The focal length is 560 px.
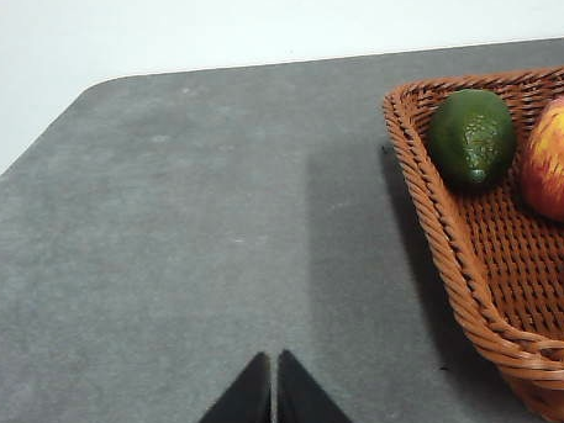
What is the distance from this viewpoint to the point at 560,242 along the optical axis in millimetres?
325

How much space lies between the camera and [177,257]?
0.363 m

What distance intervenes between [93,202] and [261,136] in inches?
6.56

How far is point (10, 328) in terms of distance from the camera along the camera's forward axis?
0.316 m

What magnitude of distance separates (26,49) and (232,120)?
1.057 feet

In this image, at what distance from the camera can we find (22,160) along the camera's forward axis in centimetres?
52.1

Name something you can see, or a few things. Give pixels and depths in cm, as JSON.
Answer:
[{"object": "wicker basket", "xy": [488, 308], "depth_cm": 21.0}, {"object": "green avocado", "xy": [474, 136], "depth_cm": 35.1}, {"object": "bare desk", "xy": [119, 258], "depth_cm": 36.7}]

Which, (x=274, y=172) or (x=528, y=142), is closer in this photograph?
(x=528, y=142)

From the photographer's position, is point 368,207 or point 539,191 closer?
point 539,191

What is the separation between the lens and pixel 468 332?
0.208 metres

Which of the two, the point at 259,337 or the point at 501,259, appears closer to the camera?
the point at 259,337

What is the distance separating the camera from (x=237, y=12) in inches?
26.83

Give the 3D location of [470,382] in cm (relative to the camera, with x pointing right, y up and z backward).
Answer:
(8.7, -7.9, -25.6)

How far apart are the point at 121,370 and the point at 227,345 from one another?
0.055 m

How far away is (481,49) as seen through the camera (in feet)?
2.242

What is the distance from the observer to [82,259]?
371mm

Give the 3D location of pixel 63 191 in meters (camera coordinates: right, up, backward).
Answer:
(-0.179, 0.016, -0.458)

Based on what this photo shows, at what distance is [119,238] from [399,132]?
20.2 cm
